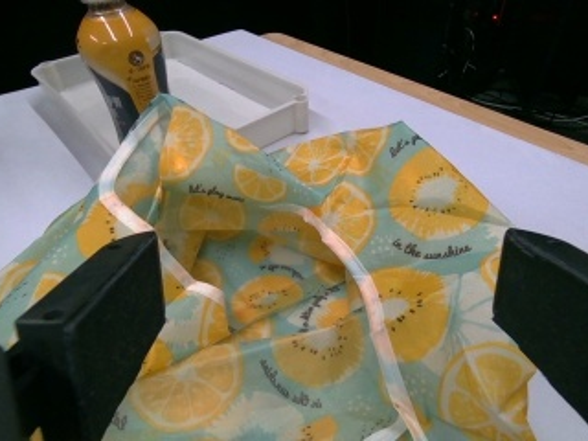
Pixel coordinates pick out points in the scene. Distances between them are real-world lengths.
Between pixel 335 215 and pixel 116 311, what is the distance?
0.145 metres

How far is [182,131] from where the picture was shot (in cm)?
24.2

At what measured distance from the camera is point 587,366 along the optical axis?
70 millimetres

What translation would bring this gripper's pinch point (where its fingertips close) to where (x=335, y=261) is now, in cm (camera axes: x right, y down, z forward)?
(1.9, 2.2, 15.8)

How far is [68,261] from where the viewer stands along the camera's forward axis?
17.7 cm

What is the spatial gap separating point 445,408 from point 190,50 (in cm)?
56.6

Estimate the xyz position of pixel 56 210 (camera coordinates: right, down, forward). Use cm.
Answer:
(-20.7, -0.9, 34.5)

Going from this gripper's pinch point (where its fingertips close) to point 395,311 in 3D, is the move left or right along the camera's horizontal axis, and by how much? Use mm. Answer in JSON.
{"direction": "right", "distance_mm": 31}

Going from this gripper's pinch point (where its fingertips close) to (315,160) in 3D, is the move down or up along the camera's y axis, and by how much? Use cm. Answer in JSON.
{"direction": "up", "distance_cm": 4.3}

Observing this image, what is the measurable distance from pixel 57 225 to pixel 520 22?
6.568 ft

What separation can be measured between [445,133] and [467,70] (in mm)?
1605

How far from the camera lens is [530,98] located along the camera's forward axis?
157.3 cm

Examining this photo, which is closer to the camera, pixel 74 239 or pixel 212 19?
pixel 74 239

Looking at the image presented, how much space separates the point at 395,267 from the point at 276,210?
0.079 metres

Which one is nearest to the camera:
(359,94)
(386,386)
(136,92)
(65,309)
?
(65,309)

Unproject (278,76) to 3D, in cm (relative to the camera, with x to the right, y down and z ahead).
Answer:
(-1.7, -16.2, 44.7)

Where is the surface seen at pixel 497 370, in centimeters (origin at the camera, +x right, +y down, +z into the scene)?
(6.5, 4.8, 12.7)

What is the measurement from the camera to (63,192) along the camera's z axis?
36.5cm

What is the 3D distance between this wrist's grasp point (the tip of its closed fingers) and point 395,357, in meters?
0.064

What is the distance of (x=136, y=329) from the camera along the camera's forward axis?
0.260 ft

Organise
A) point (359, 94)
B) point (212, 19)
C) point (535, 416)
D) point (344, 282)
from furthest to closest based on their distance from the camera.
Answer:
point (212, 19) → point (359, 94) → point (344, 282) → point (535, 416)

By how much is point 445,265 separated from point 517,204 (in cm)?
20.5

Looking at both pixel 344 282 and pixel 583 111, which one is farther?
pixel 583 111

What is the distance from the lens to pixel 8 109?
491 mm

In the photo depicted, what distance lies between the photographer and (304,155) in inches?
9.93

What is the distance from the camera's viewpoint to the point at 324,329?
201mm

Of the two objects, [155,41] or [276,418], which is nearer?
[276,418]
